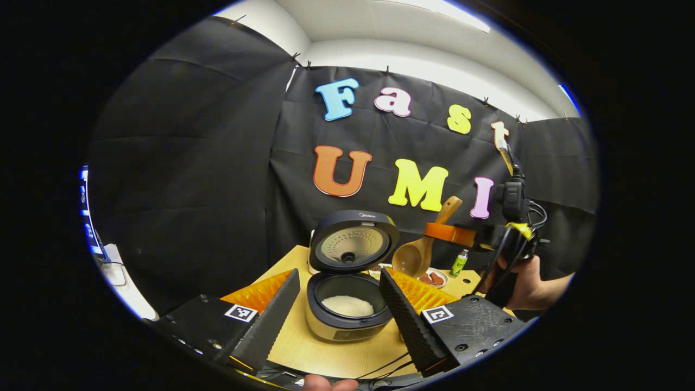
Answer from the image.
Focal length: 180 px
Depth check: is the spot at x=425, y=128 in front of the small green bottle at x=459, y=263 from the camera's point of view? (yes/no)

no

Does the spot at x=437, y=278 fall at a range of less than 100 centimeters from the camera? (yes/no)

yes

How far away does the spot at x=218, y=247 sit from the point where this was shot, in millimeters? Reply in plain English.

The depth of the spot at x=218, y=247 is 691 millimeters.

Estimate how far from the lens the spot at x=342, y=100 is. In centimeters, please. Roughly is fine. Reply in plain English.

Relative to the camera, the spot at x=342, y=100 sits at a depth of 91 centimeters.

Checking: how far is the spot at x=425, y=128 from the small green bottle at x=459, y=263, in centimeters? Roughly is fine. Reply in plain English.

The real-world distance between the spot at x=425, y=128 and the small green bottle at x=459, y=263 is approximately 90 centimeters.

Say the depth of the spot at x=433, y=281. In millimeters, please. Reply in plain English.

The range from the camera to the spot at x=433, y=281 is 688 millimeters.

